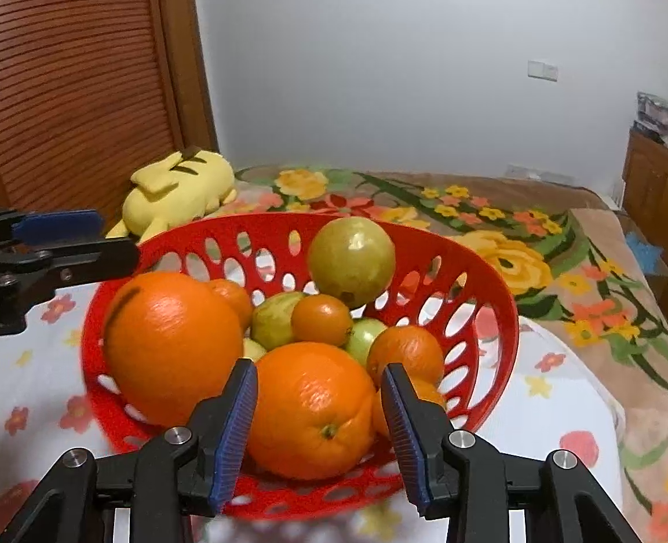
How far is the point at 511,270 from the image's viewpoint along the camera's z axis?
0.809m

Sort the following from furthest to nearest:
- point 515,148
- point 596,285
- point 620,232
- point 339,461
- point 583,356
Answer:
point 515,148 > point 620,232 > point 596,285 > point 583,356 > point 339,461

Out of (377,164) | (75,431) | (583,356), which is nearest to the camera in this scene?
(75,431)

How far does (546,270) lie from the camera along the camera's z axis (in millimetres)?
795

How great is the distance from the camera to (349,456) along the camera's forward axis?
151 millimetres

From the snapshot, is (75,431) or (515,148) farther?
(515,148)

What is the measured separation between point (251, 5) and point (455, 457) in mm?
2286

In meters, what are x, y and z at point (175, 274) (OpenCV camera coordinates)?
(-0.084, 0.001, 0.175)

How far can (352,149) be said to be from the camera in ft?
6.729

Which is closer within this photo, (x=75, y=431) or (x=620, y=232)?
(x=75, y=431)

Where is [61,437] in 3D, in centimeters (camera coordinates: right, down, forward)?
(-22.4, 13.7, 20.7)

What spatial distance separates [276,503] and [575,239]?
3.606ft

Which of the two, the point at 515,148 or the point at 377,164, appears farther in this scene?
the point at 377,164

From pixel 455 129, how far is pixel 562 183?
2.379 feet

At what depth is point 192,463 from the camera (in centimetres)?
7.0

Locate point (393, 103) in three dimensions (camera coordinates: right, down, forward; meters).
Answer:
(0.334, -0.931, 1.810)

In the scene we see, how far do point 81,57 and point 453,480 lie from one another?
1137mm

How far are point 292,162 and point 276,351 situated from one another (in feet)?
7.155

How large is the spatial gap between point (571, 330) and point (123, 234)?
3.845 feet

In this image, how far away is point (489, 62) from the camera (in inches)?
59.33

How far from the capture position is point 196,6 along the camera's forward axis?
1.668 m

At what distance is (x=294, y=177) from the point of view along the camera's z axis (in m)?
1.308

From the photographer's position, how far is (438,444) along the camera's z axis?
0.077 meters
